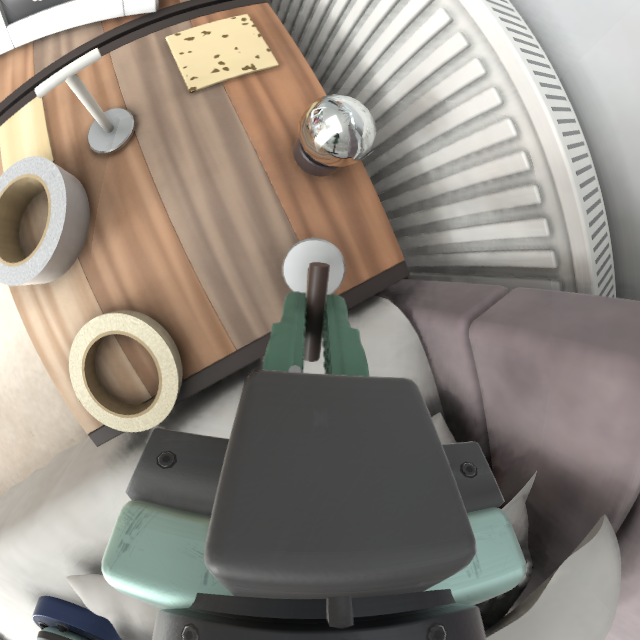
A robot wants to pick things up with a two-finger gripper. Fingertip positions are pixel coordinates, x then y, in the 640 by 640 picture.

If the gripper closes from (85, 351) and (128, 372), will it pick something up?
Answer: No

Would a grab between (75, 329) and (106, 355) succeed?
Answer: Yes

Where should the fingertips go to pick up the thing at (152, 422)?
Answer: [[84, 315], [110, 349]]

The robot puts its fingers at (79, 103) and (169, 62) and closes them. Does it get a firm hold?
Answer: No

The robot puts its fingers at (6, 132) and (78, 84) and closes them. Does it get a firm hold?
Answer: No

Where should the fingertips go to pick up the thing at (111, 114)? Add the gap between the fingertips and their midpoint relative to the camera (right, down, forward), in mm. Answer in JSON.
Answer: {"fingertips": [[44, 123], [119, 60]], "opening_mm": 74, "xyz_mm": [-179, -172, 119]}

